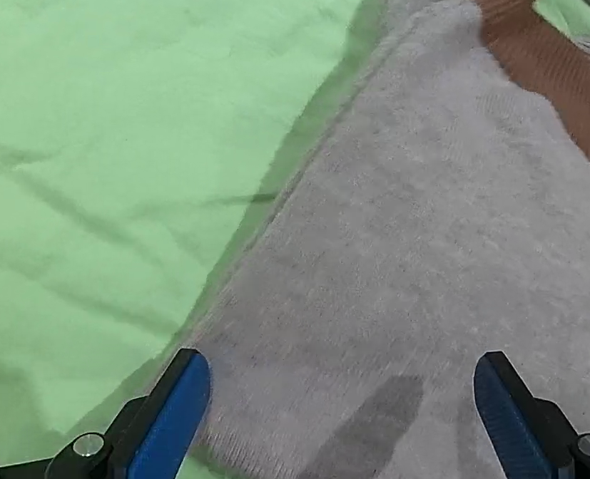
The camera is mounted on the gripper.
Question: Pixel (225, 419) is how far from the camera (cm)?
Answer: 12.2 centimeters

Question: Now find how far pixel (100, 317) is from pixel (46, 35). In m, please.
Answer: 0.112 meters

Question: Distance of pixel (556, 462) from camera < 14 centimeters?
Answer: yes

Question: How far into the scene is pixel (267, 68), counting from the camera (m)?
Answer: 0.161 meters

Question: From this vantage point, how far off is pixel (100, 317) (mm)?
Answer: 121 millimeters

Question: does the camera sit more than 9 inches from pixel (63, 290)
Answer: no

